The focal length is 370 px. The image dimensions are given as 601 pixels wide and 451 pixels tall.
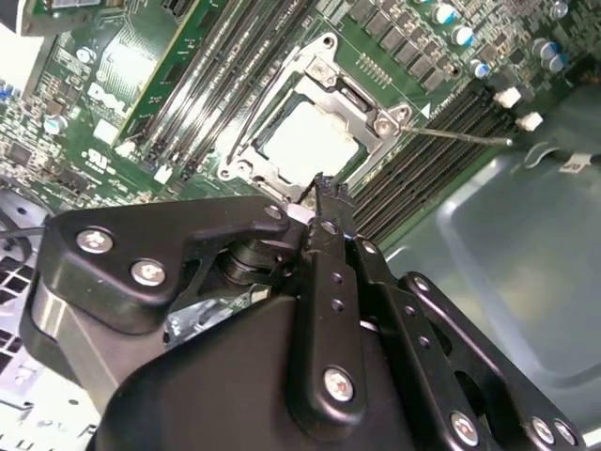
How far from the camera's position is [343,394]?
2.42 inches

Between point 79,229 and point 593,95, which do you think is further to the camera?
point 593,95

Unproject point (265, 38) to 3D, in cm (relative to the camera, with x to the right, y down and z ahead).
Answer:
(-1.7, -9.2, 18.4)

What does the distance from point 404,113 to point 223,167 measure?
109 millimetres

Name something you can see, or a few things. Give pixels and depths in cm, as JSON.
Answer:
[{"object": "chip", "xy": [310, 141], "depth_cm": 20.8}, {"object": "thin metal rod", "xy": [460, 135], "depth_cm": 21.1}]

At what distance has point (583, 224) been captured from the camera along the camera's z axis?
0.161m

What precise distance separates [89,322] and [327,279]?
50 millimetres

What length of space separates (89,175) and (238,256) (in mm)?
169

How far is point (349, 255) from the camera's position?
125 mm

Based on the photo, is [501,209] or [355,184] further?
[355,184]

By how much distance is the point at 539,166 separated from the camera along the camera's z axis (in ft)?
0.648

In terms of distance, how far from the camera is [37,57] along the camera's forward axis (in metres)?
0.185

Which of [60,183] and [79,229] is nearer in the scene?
[79,229]

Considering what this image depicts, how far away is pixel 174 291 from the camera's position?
0.070m

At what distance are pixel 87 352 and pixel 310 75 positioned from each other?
167 millimetres

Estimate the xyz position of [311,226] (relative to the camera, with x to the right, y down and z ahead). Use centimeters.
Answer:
(0.4, 0.1, 12.0)

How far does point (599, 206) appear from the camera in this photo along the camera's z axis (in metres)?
0.160

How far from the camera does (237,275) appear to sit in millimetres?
107
